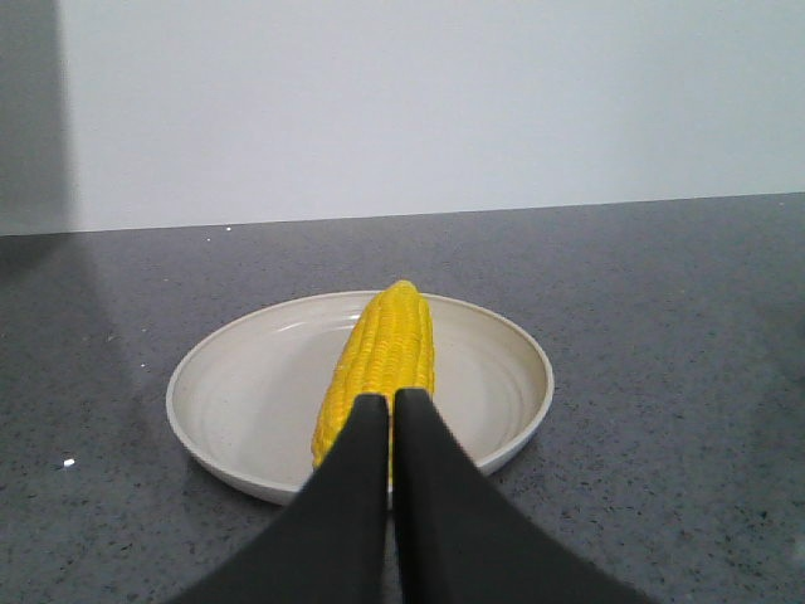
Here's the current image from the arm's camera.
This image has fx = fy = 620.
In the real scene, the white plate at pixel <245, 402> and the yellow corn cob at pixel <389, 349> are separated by 3 inches, point to point.
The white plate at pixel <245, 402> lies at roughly 13 inches from the camera.
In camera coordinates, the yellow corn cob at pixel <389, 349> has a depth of 12 inches.
